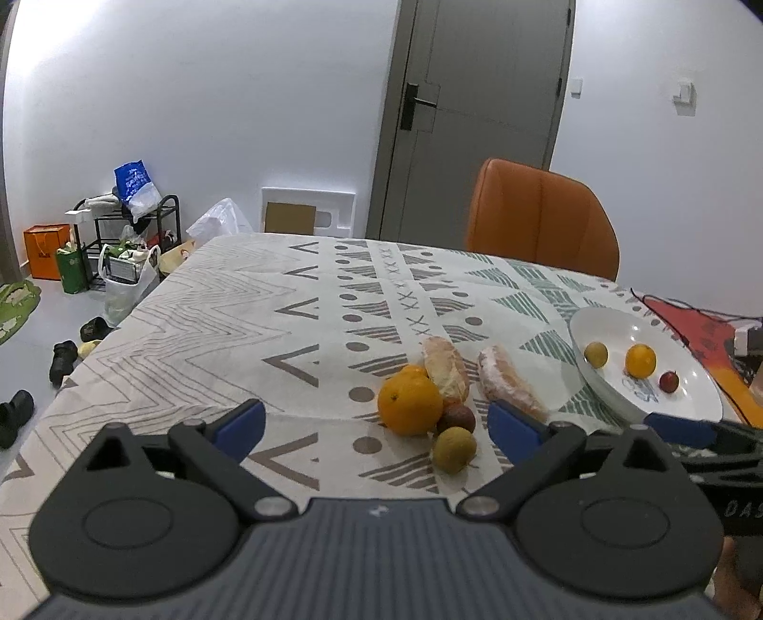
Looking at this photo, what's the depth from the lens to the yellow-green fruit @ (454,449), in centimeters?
~19.5 centimeters.

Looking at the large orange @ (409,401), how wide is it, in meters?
~0.041 meters.

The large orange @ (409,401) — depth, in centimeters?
~21.0 centimeters.

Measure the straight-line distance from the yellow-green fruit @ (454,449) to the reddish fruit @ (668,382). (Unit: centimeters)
~28.2 centimeters.

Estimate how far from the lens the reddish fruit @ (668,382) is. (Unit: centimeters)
~28.1 centimeters.

